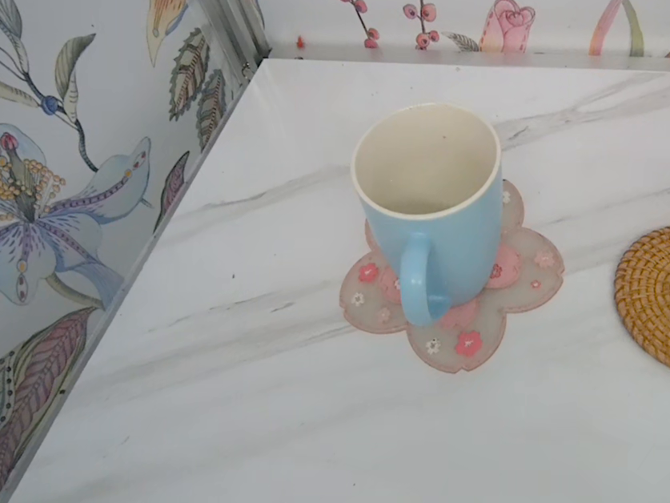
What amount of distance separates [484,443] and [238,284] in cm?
21.1

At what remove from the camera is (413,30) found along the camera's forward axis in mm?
549

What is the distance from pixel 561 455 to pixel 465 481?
0.184ft

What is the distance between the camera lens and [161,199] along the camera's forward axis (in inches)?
21.93

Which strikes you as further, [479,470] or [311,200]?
[311,200]

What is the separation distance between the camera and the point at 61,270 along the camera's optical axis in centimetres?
47.3

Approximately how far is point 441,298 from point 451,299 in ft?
0.04

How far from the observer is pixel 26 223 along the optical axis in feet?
1.47

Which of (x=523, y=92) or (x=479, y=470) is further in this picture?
(x=523, y=92)

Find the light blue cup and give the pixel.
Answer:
(428, 203)

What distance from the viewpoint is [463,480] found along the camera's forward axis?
0.955 ft

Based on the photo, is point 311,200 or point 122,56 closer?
point 311,200

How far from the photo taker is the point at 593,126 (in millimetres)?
411

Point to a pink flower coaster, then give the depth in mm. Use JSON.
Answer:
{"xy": [524, 279], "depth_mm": 350}

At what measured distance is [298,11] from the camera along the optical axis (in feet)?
1.92

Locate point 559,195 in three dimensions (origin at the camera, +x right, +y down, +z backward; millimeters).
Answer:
(170, -41, -382)

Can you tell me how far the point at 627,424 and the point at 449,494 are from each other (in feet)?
0.36

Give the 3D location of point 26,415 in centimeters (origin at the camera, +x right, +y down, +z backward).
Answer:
(-21.5, 11.3, -45.5)

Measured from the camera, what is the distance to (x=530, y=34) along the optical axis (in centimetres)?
50.0
